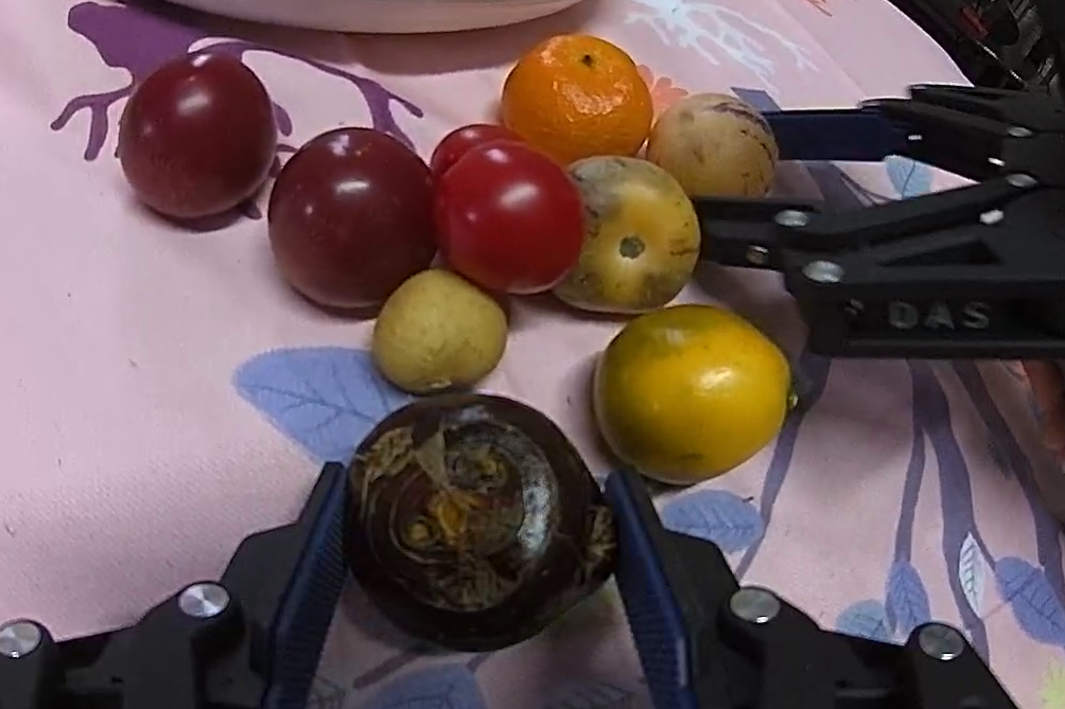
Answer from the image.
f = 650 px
[request] From which side of the photo should a sideways-moving cover start so that the blotched yellow fruit at pixel (692, 389) stays visible longer than the small red tomato at pixel (509, 212), right or left?
[reply] Left.
[request] Which direction, left or right, should a viewer glance to move from the small red tomato at pixel (509, 212) over to the blotched yellow fruit at pixel (692, 389) in this picture?
[reply] Right.
